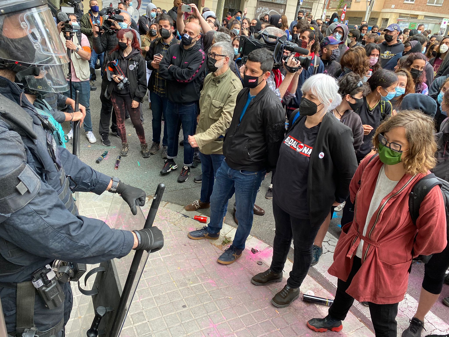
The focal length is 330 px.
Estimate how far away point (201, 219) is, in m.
4.043
